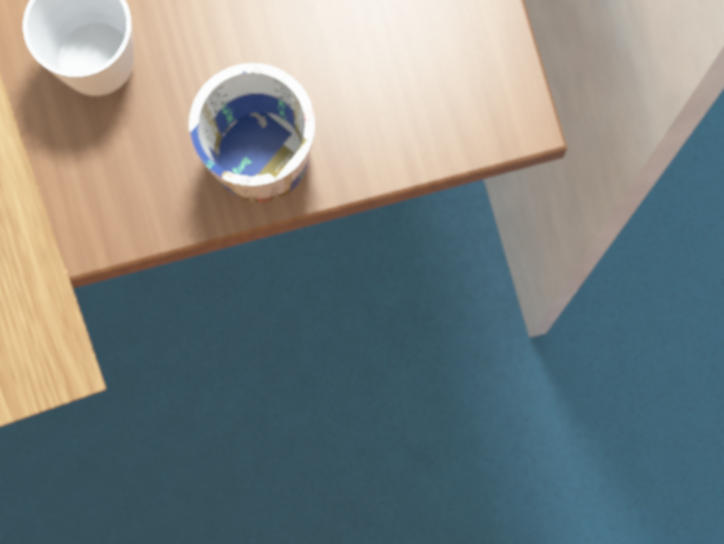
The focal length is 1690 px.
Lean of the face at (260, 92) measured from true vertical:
4 deg
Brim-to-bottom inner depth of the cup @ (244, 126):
6.9 cm
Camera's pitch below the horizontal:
80 deg
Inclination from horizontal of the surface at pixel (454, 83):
0 deg
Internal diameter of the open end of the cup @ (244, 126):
6.2 cm
